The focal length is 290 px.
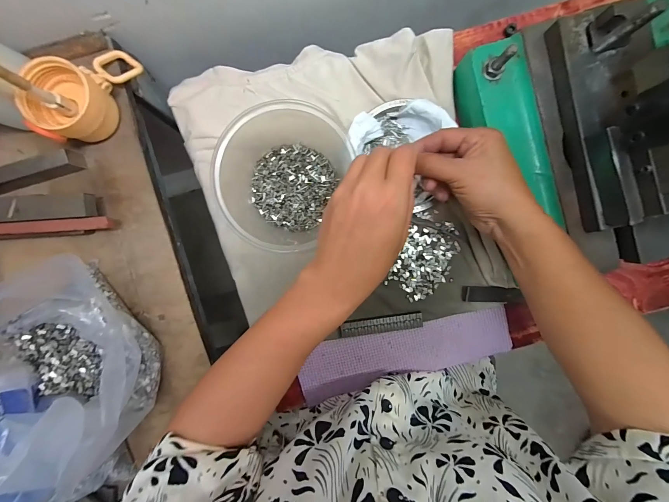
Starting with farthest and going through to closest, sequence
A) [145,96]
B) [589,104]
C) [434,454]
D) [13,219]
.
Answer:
[145,96]
[13,219]
[589,104]
[434,454]

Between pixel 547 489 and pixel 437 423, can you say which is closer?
pixel 547 489

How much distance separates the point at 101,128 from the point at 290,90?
0.204 meters

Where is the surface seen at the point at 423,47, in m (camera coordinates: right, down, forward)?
(0.101, -0.231, 0.324)

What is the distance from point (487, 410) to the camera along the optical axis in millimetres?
325

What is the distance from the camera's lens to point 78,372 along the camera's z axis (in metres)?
0.300

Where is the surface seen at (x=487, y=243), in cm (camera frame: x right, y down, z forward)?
(17.4, -0.8, 32.4)

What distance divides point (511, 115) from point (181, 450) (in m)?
0.419

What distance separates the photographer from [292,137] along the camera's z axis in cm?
33.3

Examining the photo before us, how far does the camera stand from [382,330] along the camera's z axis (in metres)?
0.345

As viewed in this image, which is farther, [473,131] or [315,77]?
[315,77]

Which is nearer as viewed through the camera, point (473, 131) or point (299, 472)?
point (299, 472)

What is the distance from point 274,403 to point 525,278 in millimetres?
258

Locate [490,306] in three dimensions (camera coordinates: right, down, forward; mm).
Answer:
(193, 69, 353)

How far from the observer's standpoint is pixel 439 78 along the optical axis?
1.065ft

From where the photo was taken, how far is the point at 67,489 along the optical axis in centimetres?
31.4

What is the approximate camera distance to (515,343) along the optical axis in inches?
14.63

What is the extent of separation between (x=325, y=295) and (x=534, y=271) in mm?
189

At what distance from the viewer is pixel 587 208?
278mm

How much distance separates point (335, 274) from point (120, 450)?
0.334 metres

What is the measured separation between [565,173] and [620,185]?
0.163ft

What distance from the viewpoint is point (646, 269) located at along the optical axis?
36.5 centimetres

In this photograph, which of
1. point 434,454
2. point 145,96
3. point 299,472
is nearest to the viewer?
point 299,472
